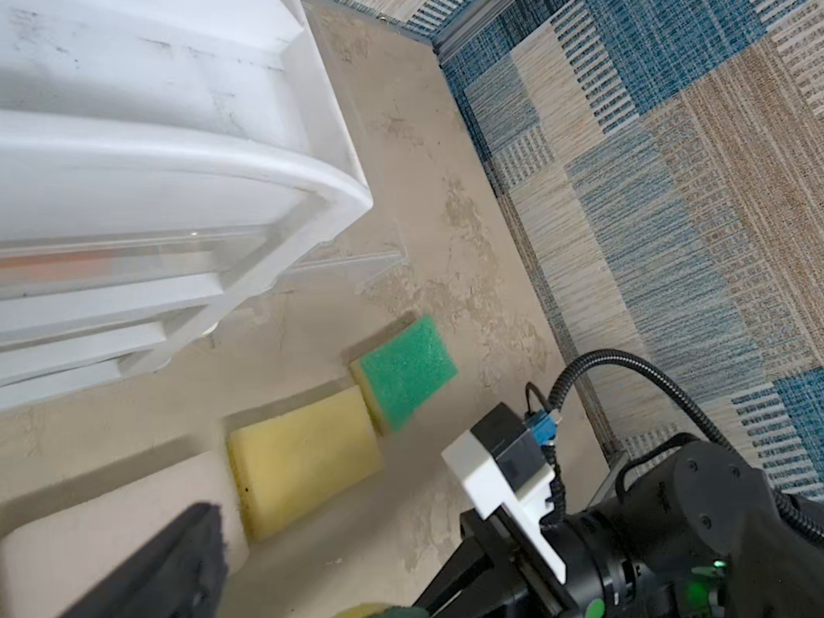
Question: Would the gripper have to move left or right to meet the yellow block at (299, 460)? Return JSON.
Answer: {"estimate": "left"}

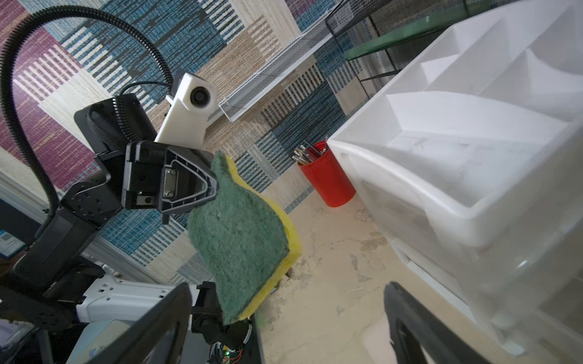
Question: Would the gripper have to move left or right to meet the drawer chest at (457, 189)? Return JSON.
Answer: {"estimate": "right"}

